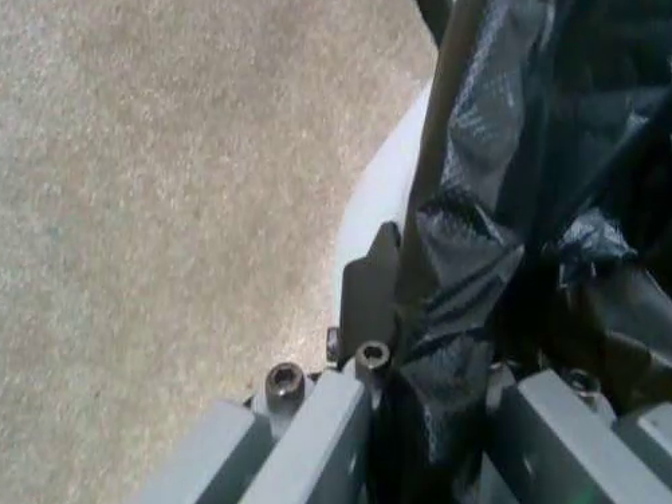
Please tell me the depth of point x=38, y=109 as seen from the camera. 338 mm.
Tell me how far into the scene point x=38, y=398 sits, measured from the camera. 371 mm.
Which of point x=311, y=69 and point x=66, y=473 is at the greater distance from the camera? Point x=311, y=69.
